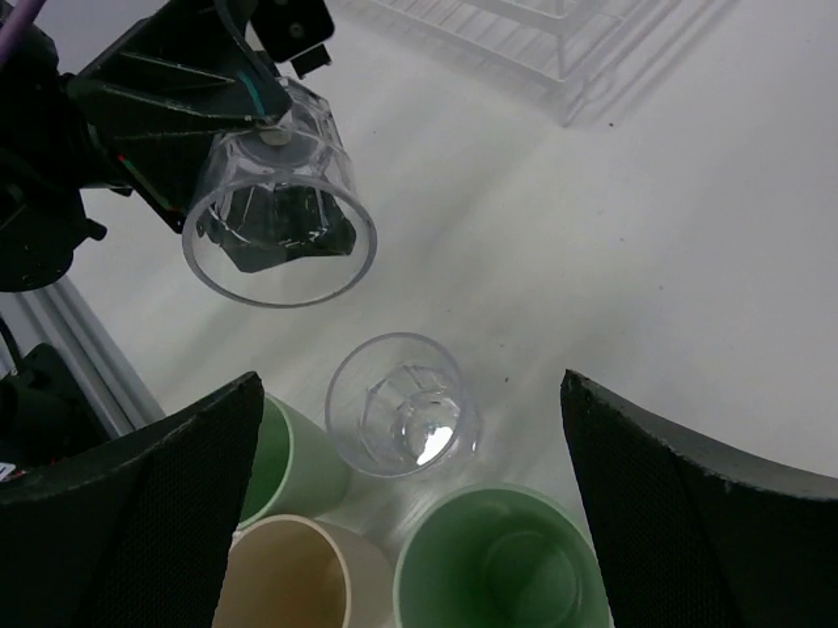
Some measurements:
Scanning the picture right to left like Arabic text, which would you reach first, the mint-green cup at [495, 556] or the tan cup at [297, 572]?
the mint-green cup

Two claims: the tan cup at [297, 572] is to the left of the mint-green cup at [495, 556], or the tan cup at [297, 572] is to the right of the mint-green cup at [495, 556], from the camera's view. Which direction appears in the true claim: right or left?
left

